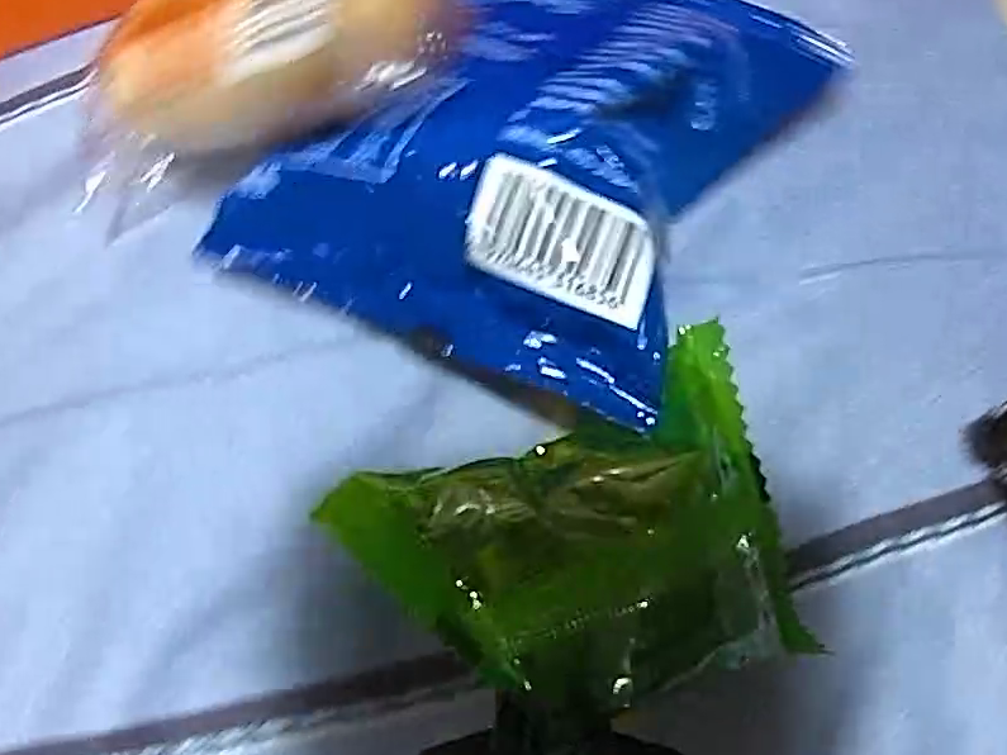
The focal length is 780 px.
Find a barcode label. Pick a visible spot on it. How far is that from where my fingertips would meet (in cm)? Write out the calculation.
Where the fingertips would meet: at (548, 696), depth ≈ 13.1 cm
Barcode label: at (545, 236), depth ≈ 11.7 cm
Ahead = object depth - fingertip depth = 11.7 - 13.1 = -1.4 cm
Right of the fingertips ≈ 0.0 cm
Down from the fingertips ≈ -7.4 cm
Distance = √(ahead² + right² + down²) = √((-1.4)² + 0.0² + (-7.4)²) = 7.5 cm
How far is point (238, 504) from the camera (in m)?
0.14
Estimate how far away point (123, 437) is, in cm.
13.6
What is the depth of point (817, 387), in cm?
14.3
